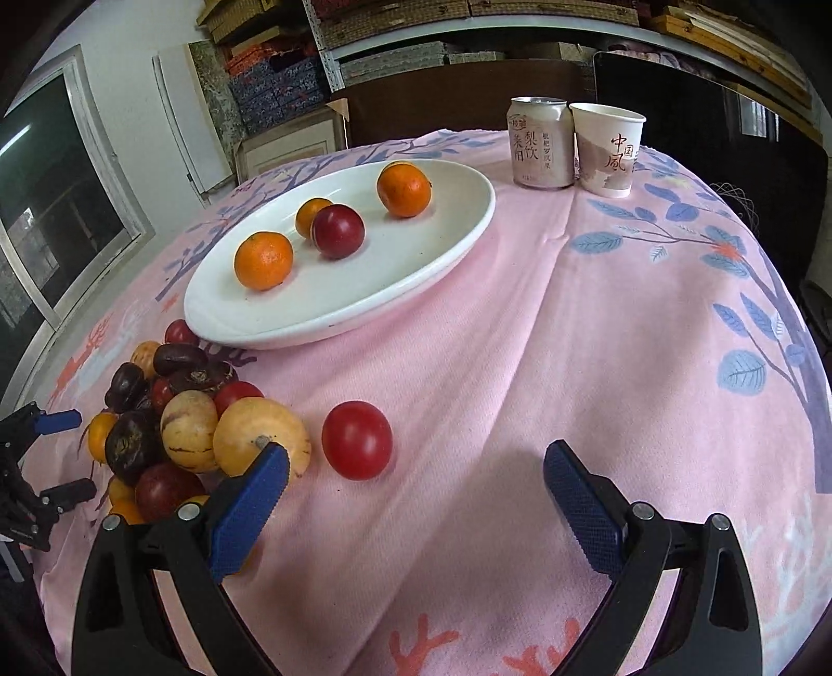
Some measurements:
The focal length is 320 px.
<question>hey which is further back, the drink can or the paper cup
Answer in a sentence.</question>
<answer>That's the drink can.</answer>
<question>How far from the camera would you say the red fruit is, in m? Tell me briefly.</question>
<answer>Depth: 0.114 m.</answer>
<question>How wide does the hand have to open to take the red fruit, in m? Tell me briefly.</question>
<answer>About 0.028 m, judging by the image.</answer>
